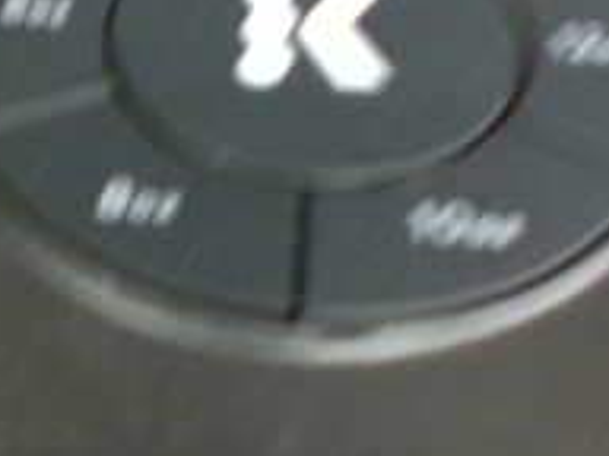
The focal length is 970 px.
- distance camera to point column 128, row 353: 7.0 centimetres
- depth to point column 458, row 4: 9.5 centimetres
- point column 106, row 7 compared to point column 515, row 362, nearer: point column 515, row 362
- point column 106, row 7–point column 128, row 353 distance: 3.8 centimetres
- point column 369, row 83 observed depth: 8.8 centimetres
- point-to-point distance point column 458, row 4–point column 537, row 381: 4.1 centimetres
